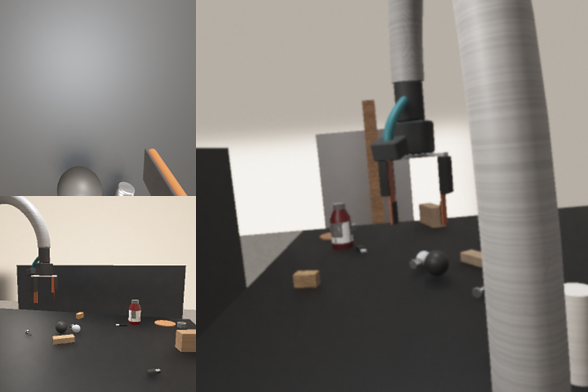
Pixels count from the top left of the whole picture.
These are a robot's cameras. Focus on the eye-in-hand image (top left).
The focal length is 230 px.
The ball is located one hundred two millimetres from the end effector's fingertips.
